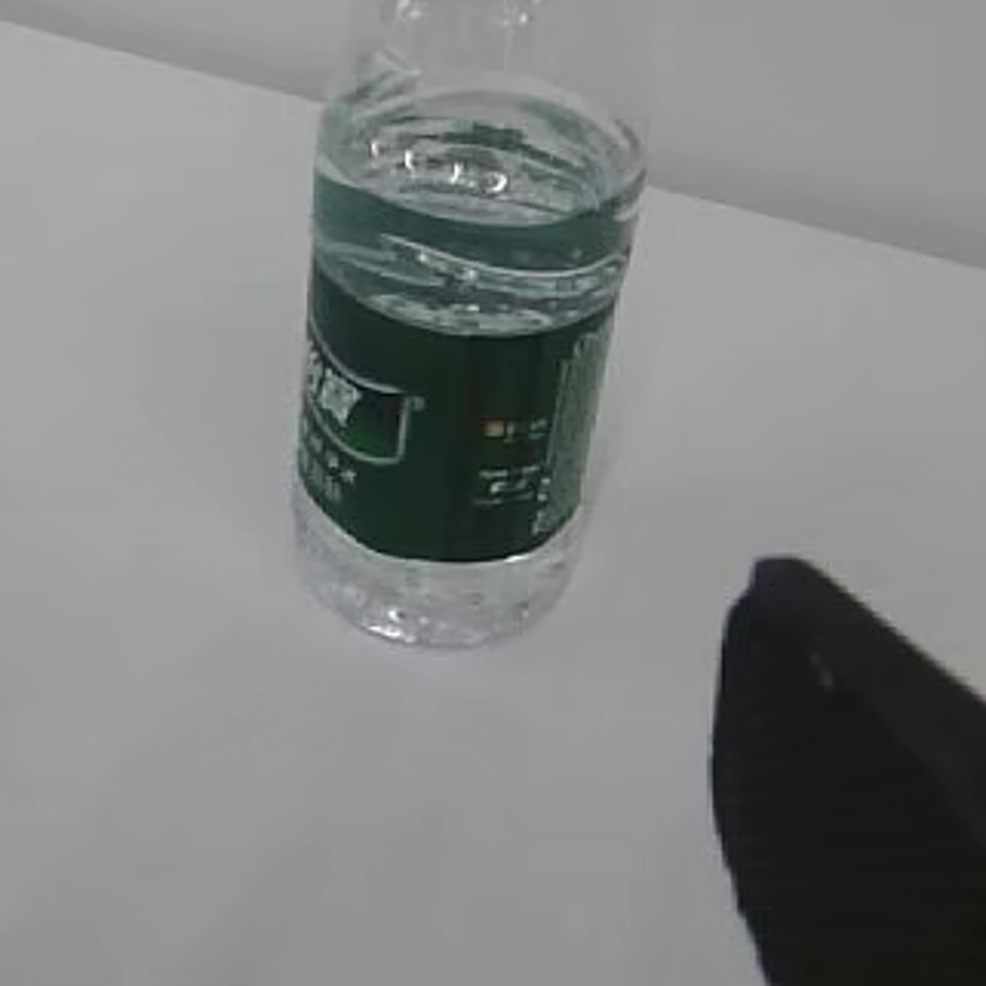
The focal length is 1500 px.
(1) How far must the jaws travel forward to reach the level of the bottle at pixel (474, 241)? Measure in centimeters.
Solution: About 13.9cm, forward only.
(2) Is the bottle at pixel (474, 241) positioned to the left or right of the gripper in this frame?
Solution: Right, no doubt.
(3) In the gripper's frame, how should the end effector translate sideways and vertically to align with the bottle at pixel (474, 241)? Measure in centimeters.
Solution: Move 2.8cm right and 2.2cm down.
